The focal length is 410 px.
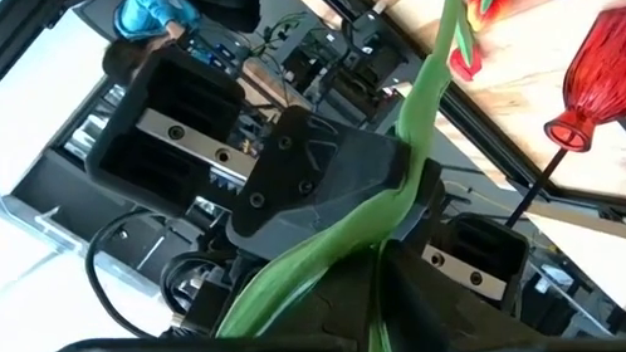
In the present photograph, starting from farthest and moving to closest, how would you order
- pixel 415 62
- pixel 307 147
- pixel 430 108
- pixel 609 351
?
pixel 415 62, pixel 307 147, pixel 430 108, pixel 609 351

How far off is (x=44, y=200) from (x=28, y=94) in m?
1.182

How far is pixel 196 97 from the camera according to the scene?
0.573 ft

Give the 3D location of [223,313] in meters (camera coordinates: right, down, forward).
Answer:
(-0.037, 0.057, 0.170)

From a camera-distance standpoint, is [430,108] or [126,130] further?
[126,130]

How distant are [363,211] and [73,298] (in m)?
4.751

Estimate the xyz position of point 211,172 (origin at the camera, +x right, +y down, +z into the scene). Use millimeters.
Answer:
(-40, -1, 165)

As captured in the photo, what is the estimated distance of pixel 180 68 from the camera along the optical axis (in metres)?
0.167

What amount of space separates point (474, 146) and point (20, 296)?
171.24 inches

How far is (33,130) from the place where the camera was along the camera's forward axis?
162.99 inches

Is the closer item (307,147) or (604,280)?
(307,147)

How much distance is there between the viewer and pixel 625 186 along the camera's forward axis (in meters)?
0.501

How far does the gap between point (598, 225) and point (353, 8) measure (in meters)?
0.413

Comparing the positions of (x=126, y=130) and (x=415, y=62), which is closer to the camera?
(x=126, y=130)

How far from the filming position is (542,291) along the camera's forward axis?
3825 mm

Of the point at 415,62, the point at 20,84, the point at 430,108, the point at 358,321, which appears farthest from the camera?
the point at 20,84

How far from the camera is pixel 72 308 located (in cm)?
398.8

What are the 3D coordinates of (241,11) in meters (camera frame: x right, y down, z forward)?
(-0.404, -0.944, 2.402)

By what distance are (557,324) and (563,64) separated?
12.522 ft

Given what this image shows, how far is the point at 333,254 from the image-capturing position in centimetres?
8.5

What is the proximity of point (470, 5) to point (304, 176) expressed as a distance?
32.3 cm

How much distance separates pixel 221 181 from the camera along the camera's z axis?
16.4 cm

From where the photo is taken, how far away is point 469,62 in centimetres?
44.3
